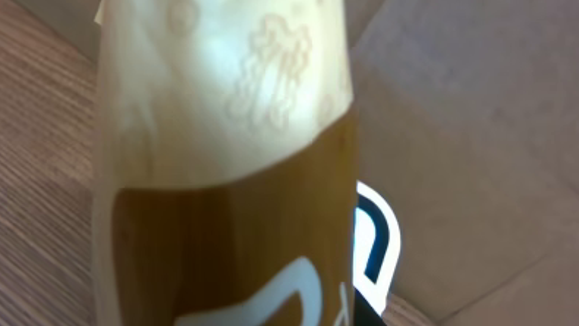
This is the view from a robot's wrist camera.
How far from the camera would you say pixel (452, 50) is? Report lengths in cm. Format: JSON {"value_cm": 22.0}
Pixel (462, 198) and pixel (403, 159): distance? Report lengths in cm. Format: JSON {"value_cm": 3.7}
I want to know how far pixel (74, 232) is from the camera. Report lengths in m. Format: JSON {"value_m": 0.247}
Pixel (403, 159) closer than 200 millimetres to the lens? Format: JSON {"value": false}
